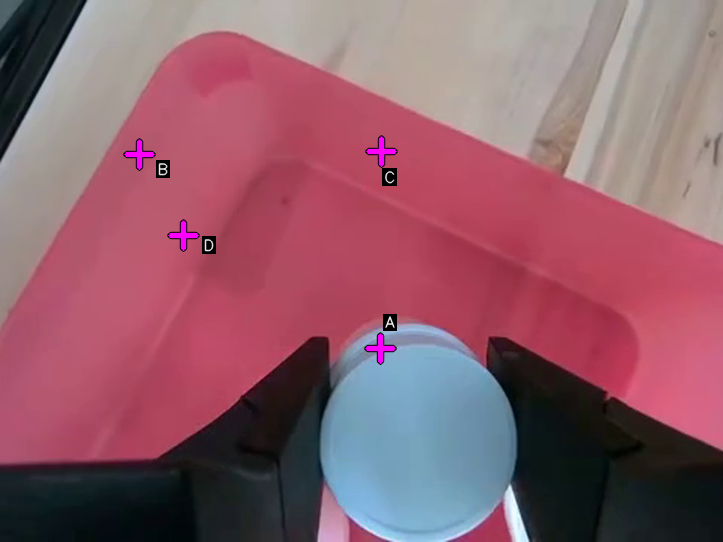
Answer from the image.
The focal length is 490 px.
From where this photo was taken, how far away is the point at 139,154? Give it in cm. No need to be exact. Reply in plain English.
15 centimeters from the camera.
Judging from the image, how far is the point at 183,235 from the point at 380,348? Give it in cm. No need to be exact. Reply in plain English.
It's about 14 centimeters.
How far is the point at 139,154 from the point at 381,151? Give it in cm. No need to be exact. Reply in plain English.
8 centimeters or so.
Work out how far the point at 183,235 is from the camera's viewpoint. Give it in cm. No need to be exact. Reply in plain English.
It's 20 centimeters away.
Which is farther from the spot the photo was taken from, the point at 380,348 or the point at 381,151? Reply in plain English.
It would be the point at 381,151.
